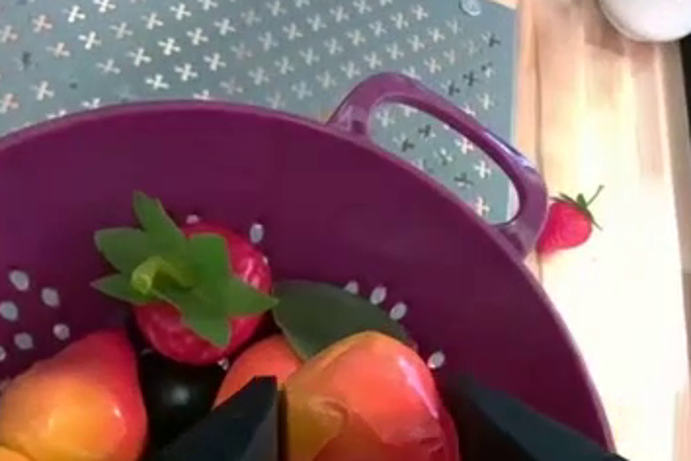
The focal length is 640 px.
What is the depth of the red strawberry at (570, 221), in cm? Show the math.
Actual size ~ 3.2 cm
Endpoints: (564, 195), (576, 244)
Size in the image = sqrt((576 - 564)**2 + (244 - 195)**2) = 50 px
Depth = focal length * actual size / size in the image = 640 * 3.2 / 50 = 41.0 cm
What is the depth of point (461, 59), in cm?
25.0
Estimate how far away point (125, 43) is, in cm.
20.7
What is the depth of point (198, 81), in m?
0.211
